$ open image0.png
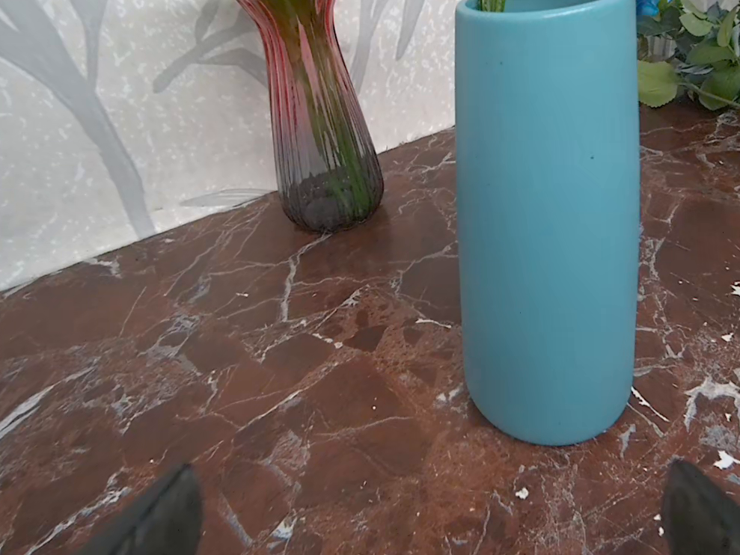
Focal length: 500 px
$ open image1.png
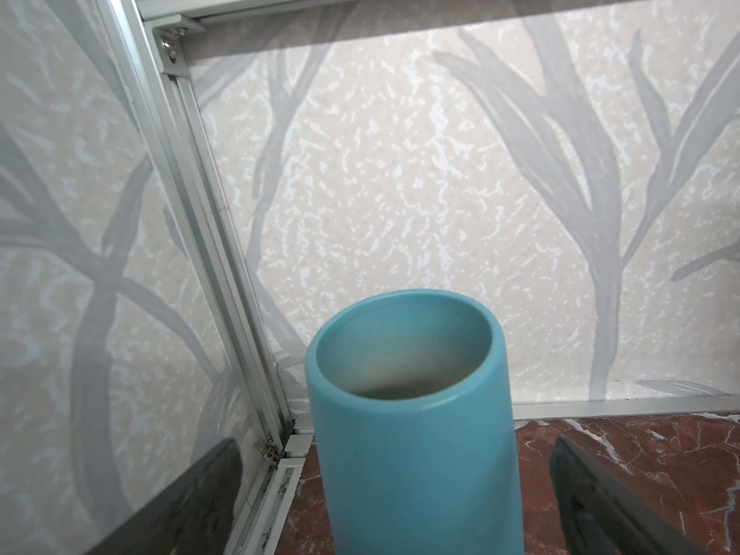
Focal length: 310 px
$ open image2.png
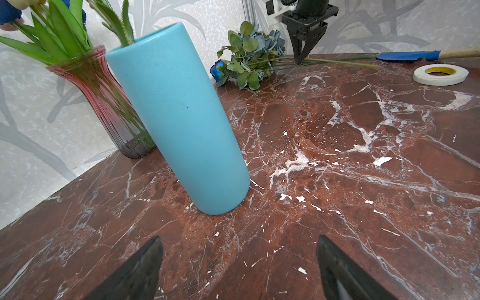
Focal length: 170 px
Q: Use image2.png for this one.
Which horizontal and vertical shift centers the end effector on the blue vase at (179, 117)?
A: 5.5 centimeters to the left, 4.2 centimeters up
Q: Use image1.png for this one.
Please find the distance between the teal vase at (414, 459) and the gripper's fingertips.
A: 0.9 centimeters
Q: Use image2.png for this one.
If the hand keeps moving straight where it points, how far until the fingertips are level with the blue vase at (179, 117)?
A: 9.4 centimeters
